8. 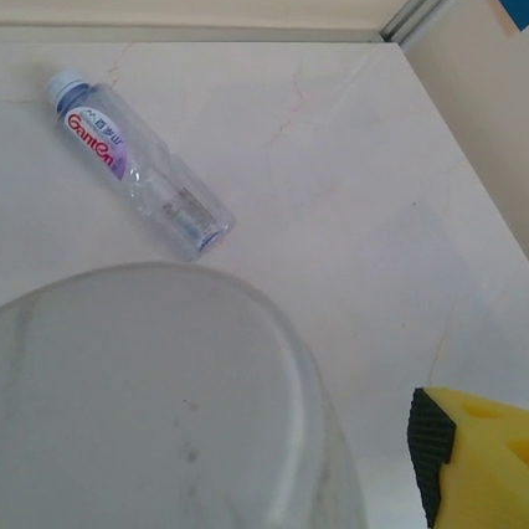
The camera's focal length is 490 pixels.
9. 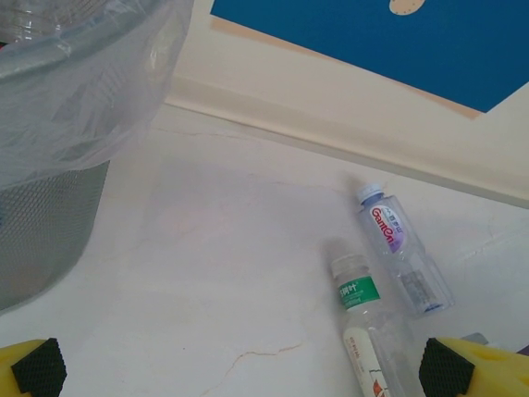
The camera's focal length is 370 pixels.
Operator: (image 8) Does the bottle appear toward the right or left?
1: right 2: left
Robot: 2
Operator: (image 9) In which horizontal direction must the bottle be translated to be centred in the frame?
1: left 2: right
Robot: 1
